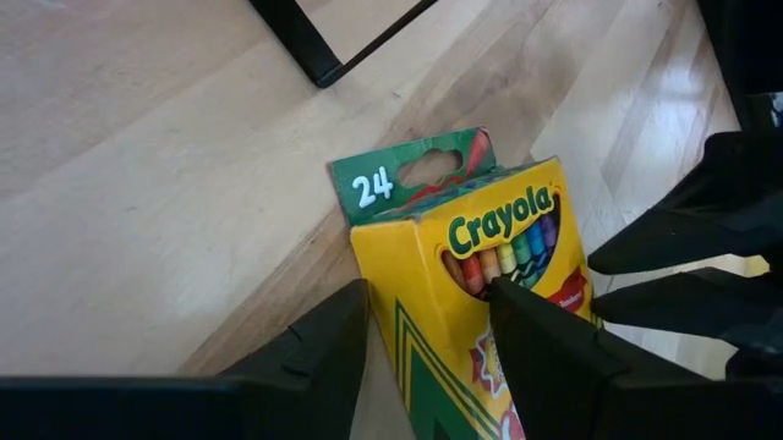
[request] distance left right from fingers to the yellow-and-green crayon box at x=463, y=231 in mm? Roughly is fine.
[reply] 7mm to the right.
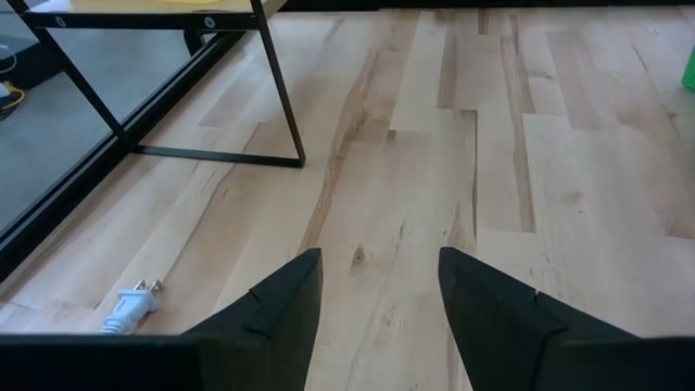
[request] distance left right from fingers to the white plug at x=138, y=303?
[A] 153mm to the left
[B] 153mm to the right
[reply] A
